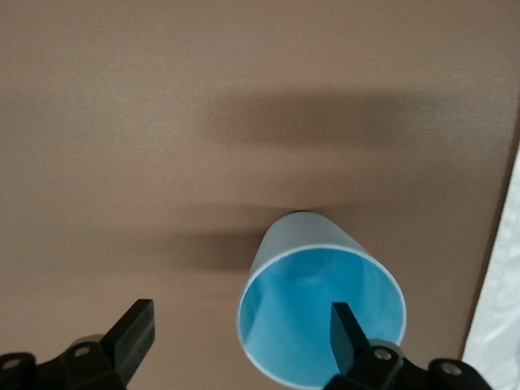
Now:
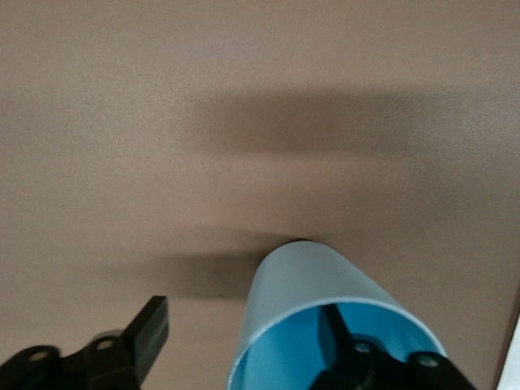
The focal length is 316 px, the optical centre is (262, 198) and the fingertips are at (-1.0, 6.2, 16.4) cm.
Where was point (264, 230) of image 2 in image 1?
[269, 204]
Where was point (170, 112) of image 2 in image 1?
[194, 104]
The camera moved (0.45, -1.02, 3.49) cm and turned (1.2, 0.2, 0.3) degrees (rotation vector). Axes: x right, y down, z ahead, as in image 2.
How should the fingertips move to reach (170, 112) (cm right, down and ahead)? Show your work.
In image 1: (194, 104)
Lens distortion: small
Corrected for the turn = (194, 104) rotated by (-1.2, -0.2, -0.3) degrees = (193, 111)
Parallax in x = 193 - 170 = 23 px
Pixels from centre = 193 - 262 = -69 px
Depth = (focal length * move right - pixels from centre * move ahead) / parallax = (316 * 0.45 - (-69) * 3.49) / 23 = (142.2 - (-240.81)) / 23 = 383.01 / 23 = 16.7 cm
Right of the camera = (x - centre x) * depth / focal length = (170 - 262) * 16.7 / 316 = -4.9 cm
Down from the camera = (y - centre y) * depth / focal length = (112 - 198) * 16.7 / 316 = -4.5 cm
From the fingertips = (right, down, depth) - fingertips = (-4.9, -4.5, 16.7) - (-1.0, 6.2, 16.4) = (-3.9, -10.7, 0.3) cm
If I closed now, would that point be between the fingertips? no
